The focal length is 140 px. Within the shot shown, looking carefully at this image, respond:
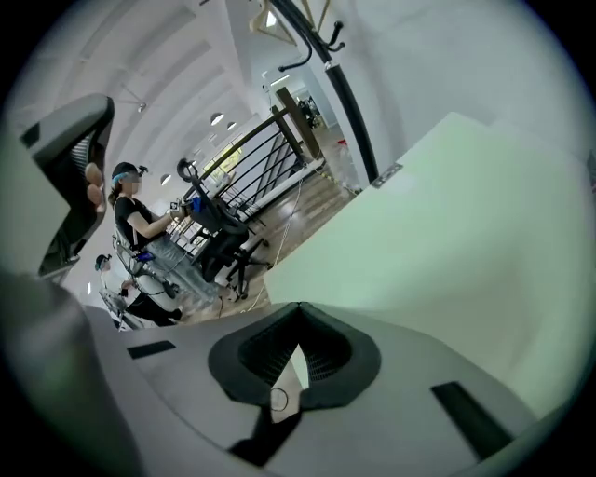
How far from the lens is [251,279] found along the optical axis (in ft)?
4.43

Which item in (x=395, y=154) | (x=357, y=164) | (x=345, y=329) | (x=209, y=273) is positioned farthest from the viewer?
(x=209, y=273)

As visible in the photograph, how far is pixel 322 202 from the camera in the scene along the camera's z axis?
148.5cm

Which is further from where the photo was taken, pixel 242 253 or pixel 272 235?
pixel 272 235

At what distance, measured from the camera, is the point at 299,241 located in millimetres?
1328

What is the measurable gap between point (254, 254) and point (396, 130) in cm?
158.9

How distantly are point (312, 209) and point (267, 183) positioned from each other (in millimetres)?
1051

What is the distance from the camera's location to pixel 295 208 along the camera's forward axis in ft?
5.55

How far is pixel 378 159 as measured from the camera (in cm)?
69.4

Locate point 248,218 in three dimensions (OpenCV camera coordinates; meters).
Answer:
(-0.769, -0.241, 2.145)

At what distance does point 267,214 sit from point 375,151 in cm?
157.2

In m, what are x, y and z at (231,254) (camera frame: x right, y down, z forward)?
(-0.575, 0.184, 1.163)

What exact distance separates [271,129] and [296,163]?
2.269 feet

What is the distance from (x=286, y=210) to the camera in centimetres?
177.5

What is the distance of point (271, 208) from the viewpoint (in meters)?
2.04

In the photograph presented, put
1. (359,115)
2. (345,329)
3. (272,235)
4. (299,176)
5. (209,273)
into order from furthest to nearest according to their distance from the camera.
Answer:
(299,176), (272,235), (209,273), (359,115), (345,329)

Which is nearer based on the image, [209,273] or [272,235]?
[209,273]

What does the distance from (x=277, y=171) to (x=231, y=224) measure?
1379 mm

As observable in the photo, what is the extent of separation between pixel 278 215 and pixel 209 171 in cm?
115.8

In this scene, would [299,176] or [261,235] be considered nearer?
[261,235]

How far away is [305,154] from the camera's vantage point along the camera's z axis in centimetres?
218.5

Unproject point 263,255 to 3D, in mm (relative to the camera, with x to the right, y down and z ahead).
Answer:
(-365, 236, 1479)

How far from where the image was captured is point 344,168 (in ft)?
4.05
